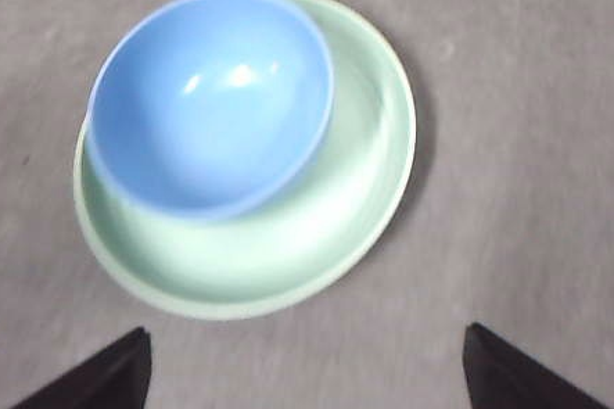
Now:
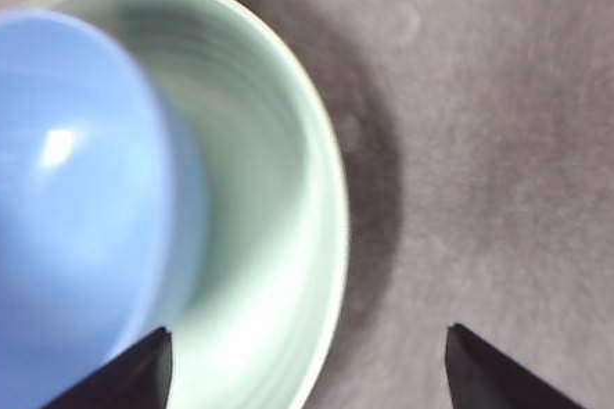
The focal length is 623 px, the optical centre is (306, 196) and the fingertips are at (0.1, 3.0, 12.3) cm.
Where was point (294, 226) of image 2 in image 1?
[366, 153]
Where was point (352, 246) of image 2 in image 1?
[411, 169]
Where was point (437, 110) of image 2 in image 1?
[461, 98]
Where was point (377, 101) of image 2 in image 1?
[425, 89]
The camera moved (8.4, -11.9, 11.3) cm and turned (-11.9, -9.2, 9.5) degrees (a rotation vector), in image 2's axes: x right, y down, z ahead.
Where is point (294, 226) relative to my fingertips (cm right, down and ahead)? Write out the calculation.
Match in image 1: (366, 153)
Lens distortion: small
Without the rotation = (366, 153) rotated by (11.9, 9.2, -9.5) degrees = (454, -3)
Parallax in y = -3 − 226 = -229 px
Pixels from centre = -3 − 196 = -199 px
Depth = (focal length × move down − pixels from centre × move ahead) ÷ parallax = (623 × (-11.9) − (-199) × 11.3) ÷ (-229) = (-7413.7 − (-2248.7)) ÷ (-229) = -5165 ÷ (-229) = 22.6 cm
Right of the camera = (x − centre x) × depth ÷ focal length = (294 − 306) × 22.6 ÷ 623 = -0.4 cm
Down from the camera = (y − centre y) × depth ÷ focal length = (226 − 196) × 22.6 ÷ 623 = 1.1 cm
Offset = (right, down, depth) − fingertips = (-0.4, 1.1, 22.6) − (0.1, 3.0, 12.3) = (-0.5, -1.9, 10.3) cm
Is that point where the fingertips would close? no
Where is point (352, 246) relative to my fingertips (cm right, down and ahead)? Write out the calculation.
Match in image 1: (411, 169)
Lens distortion: small
Without the rotation = (411, 169) rotated by (11.9, 9.2, -9.5) degrees = (506, 5)
Parallax in y = 5 − 246 = -241 px
Pixels from centre = 5 − 196 = -191 px
Depth = (focal length × move down − pixels from centre × move ahead) ÷ parallax = (623 × (-11.9) − (-191) × 11.3) ÷ (-241) = (-7413.7 − (-2158.3)) ÷ (-241) = -5255.4 ÷ (-241) = 21.8 cm
Right of the camera = (x − centre x) × depth ÷ focal length = (352 − 306) × 21.8 ÷ 623 = 1.6 cm
Down from the camera = (y − centre y) × depth ÷ focal length = (246 − 196) × 21.8 ÷ 623 = 1.7 cm
Offset = (right, down, depth) − fingertips = (1.6, 1.7, 21.8) − (0.1, 3.0, 12.3) = (1.5, -1.3, 9.5) cm
Is that point where the fingertips would close? no
